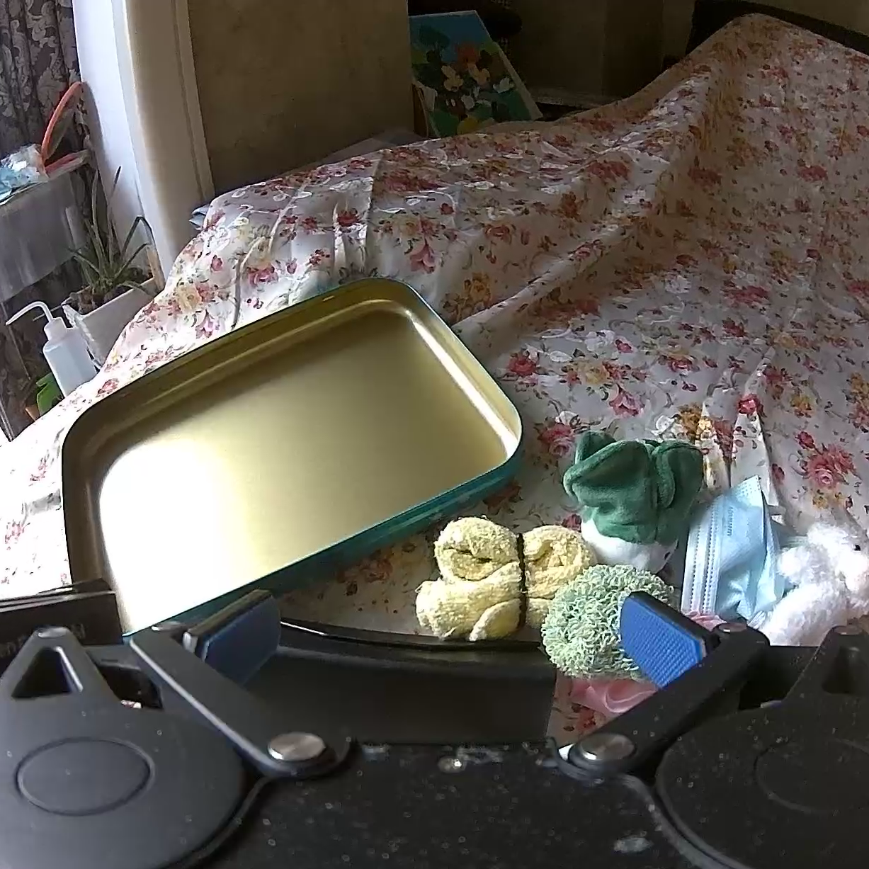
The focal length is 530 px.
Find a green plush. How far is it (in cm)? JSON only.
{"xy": [637, 489], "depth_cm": 25.7}
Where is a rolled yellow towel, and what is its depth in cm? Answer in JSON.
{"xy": [502, 578], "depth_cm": 25.7}
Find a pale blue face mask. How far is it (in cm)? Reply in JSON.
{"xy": [732, 546], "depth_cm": 25.2}
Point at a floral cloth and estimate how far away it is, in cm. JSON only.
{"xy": [760, 298], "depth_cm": 47.1}
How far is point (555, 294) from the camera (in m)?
0.451
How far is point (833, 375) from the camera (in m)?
0.385
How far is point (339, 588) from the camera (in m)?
0.304
